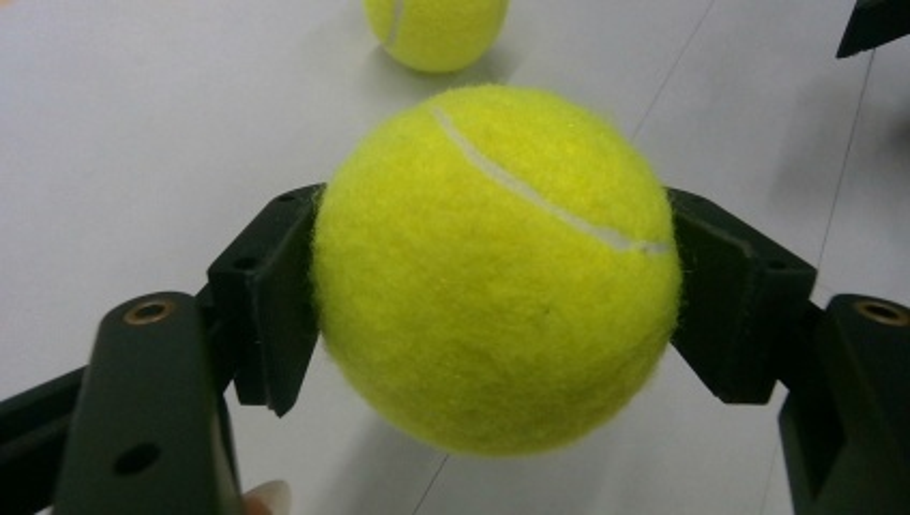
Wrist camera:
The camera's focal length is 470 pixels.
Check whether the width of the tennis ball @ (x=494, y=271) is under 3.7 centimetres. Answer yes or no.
No

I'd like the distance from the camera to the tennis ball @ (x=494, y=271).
~7.1 centimetres

